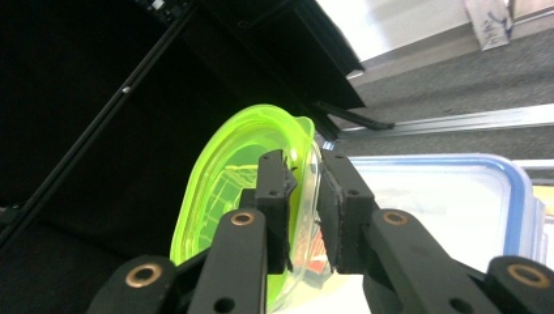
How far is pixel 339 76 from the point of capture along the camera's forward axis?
1.425 metres

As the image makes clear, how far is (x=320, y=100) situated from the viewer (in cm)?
161.6

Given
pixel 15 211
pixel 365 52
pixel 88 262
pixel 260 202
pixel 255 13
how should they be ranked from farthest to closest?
pixel 365 52, pixel 255 13, pixel 88 262, pixel 15 211, pixel 260 202

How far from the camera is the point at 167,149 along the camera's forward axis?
1222 millimetres

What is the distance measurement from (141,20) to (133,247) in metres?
0.923

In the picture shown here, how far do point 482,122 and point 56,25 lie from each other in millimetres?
1589

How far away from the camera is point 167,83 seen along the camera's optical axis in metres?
1.207

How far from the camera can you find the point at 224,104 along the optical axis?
1401 millimetres

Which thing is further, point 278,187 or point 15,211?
point 15,211

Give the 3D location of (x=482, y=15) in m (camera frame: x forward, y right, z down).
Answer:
(1.195, 0.875, -0.600)

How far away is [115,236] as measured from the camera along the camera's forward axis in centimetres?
111.3

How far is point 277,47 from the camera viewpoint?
139.1 centimetres

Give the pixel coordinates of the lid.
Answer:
(226,155)

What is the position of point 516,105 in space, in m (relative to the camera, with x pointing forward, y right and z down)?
(1.050, 0.895, -0.191)

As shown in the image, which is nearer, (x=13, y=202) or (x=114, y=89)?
(x=13, y=202)

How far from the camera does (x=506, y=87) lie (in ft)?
3.658

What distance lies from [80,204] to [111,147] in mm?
235

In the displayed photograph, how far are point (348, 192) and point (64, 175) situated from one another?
3.787 ft
